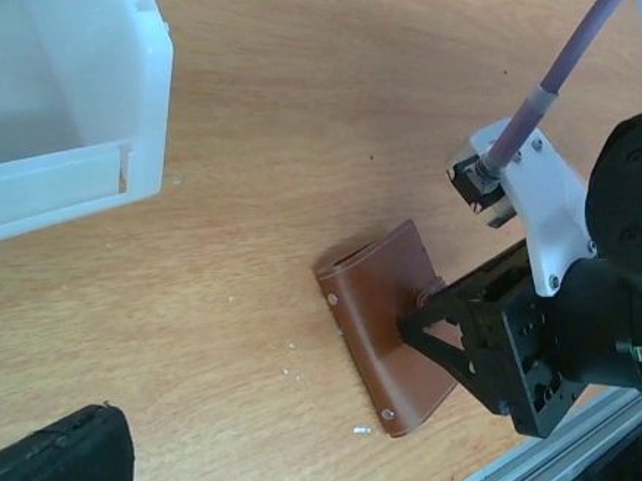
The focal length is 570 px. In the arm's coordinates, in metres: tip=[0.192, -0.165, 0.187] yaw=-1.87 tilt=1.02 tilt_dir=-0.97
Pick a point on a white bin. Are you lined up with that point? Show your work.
White bin: pixel (51, 69)
Going straight down, the gripper lands at: (68, 412)
Gap right in the picture ≈ -0.029 m
Gap up in the picture ≈ 0.135 m
Picture right, in the arm's axes = (cos(yaw), sin(yaw)) = (cos(-1.87), sin(-1.87)) = (-0.295, -0.956)
Picture up, in the arm's axes = (-sin(yaw), cos(yaw)) = (0.956, -0.295)
Move = gap right × picture right + gap up × picture up = -0.029 × (-0.295, -0.956) + 0.135 × (0.956, -0.295) = (0.138, -0.012) m
New position = tip + move = (0.192, -0.165) + (0.138, -0.012) = (0.330, -0.177) m
Length of the move = √(0.138² + (-0.012)²) = 0.139 m
Lined up (within 0.02 m)? 0.139 ≥ 0.02, so no
